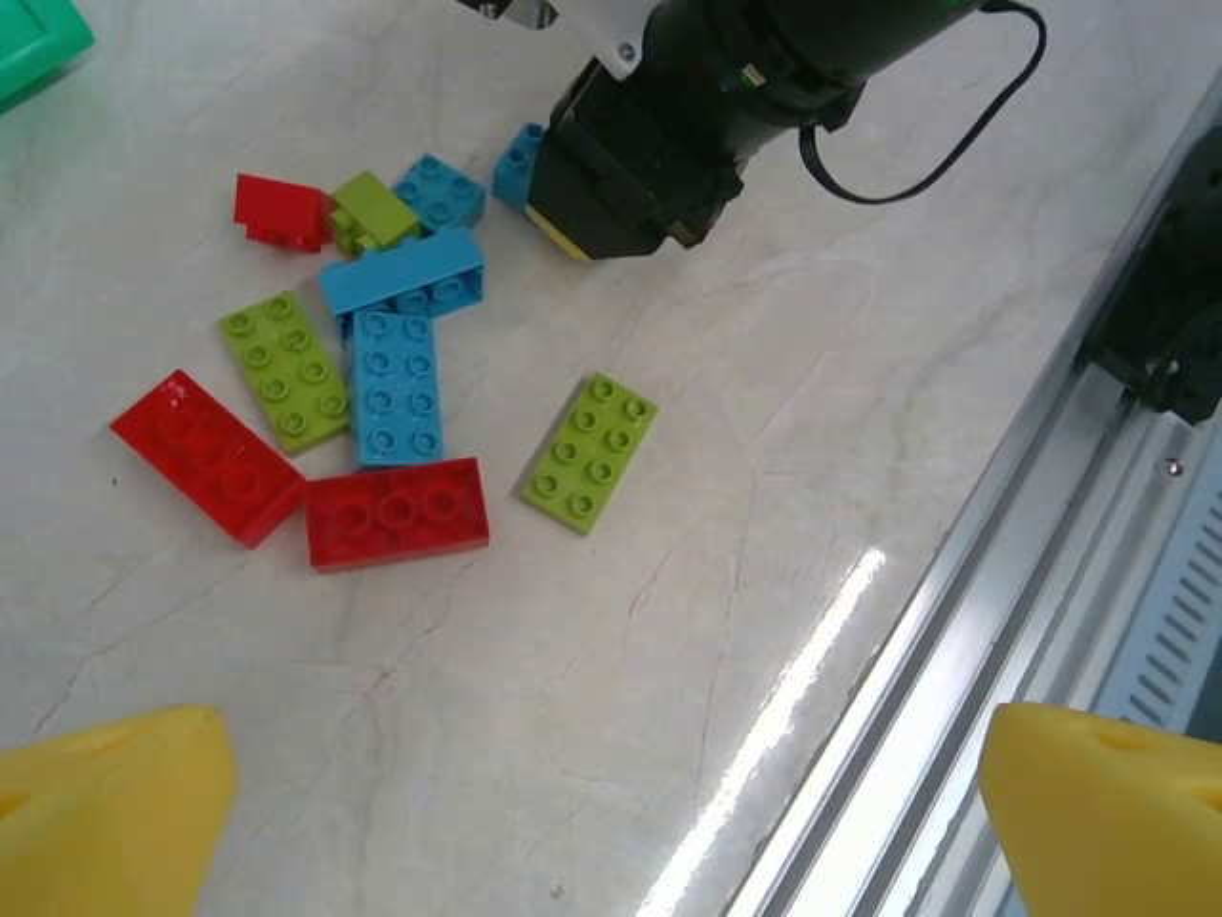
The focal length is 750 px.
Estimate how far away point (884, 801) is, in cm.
29.4
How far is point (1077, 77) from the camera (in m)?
0.448
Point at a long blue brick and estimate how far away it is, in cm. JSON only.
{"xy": [396, 400], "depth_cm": 28.6}
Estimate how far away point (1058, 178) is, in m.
0.418
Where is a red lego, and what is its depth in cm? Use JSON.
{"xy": [180, 428], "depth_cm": 27.0}
